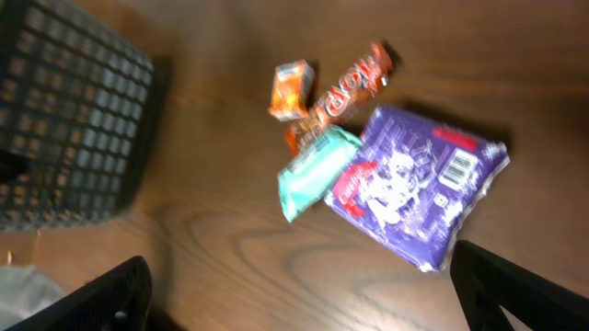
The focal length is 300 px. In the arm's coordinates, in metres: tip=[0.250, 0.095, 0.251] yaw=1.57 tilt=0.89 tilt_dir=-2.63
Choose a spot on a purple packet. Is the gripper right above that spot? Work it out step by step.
Purple packet: pixel (406, 193)
Where the gripper would land: (413, 266)
Gap right in the image ≈ 0.003 m
Gap up in the image ≈ 0.063 m
Image right, in the arm's axes = (cos(yaw), sin(yaw)) = (cos(1.57), sin(1.57)) = (0.001, 1.000)
Image up, in the arm's axes = (-sin(yaw), cos(yaw)) = (-1.000, 0.001)
Move = gap right × image right + gap up × image up = 0.003 × (0.001, 1.000) + 0.063 × (-1.000, 0.001) = (-0.063, 0.003) m
Target = tip + move = (0.250, 0.095) + (-0.063, 0.003) = (0.187, 0.098) m
Distance to move = √((-0.063)² + 0.003²) = 0.063 m
Lined up (within 0.02 m)? 0.063 ≥ 0.02, so no
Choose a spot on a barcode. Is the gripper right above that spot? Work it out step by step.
Barcode: pixel (456, 173)
Where the gripper would land: (413, 266)
Gap right in the image ≈ 0.046 m
Gap up in the image ≈ 0.075 m
Image right, in the arm's axes = (cos(yaw), sin(yaw)) = (cos(1.57), sin(1.57)) = (0.001, 1.000)
Image up, in the arm's axes = (-sin(yaw), cos(yaw)) = (-1.000, 0.001)
Move = gap right × image right + gap up × image up = 0.046 × (0.001, 1.000) + 0.075 × (-1.000, 0.001) = (-0.075, 0.046) m
Target = tip + move = (0.250, 0.095) + (-0.075, 0.046) = (0.175, 0.141) m
Distance to move = √((-0.075)² + 0.046²) = 0.088 m
Lined up (within 0.02 m)? 0.088 ≥ 0.02, so no
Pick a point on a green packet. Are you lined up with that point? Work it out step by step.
Green packet: pixel (307, 177)
Where the gripper would land: (413, 266)
Gap right in the image ≈ -0.107 m
Gap up in the image ≈ 0.097 m
Image right, in the arm's axes = (cos(yaw), sin(yaw)) = (cos(1.57), sin(1.57)) = (0.001, 1.000)
Image up, in the arm's axes = (-sin(yaw), cos(yaw)) = (-1.000, 0.001)
Move = gap right × image right + gap up × image up = -0.107 × (0.001, 1.000) + 0.097 × (-1.000, 0.001) = (-0.097, -0.107) m
Target = tip + move = (0.250, 0.095) + (-0.097, -0.107) = (0.153, -0.012) m
Distance to move = √((-0.097)² + (-0.107)²) = 0.144 m
Lined up (within 0.02 m)? 0.144 ≥ 0.02, so no
